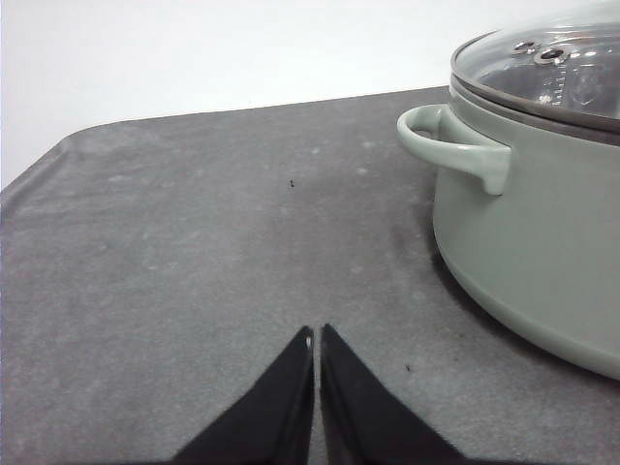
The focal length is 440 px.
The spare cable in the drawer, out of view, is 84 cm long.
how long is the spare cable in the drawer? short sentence The spare cable is 84 cm long.
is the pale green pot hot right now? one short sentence I can't tell its temperature from the photo.
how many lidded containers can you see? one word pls One
From this vantage point, how far off is the bare table located at 194,251? I need it in inches. A rough figure will do. Return JSON. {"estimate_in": 15}
Depth-wise, the surface at 410,447 or the surface at 163,390: which comes first? Return JSON. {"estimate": "surface at 410,447"}
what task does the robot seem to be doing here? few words Unclear, maybe approaching a pot
Camera-to-surface at 346,417 range? I need it in inches. A rough figure will do. Return JSON. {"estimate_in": 3}
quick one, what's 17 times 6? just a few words It's 102
